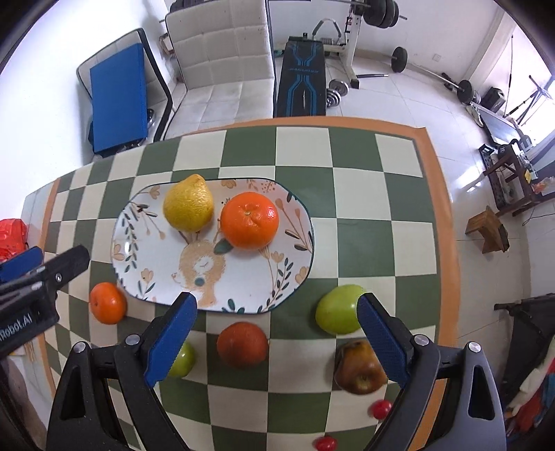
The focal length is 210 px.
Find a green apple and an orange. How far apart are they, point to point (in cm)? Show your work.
Green apple: pixel (336, 311), depth ≈ 19.6 cm
Orange: pixel (249, 220), depth ≈ 20.8 cm
Gap across the image ≈ 12.4 cm
Depth gap = 20.8 - 19.6 = 1.2 cm
Distance = √(gap across the image² + depth gap²) = √(12.4² + 1.2²) = 12.5 cm
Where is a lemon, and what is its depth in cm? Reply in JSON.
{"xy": [187, 207], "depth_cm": 20.9}
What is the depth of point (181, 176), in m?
0.288
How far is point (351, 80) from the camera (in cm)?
120.9
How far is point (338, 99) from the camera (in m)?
1.087
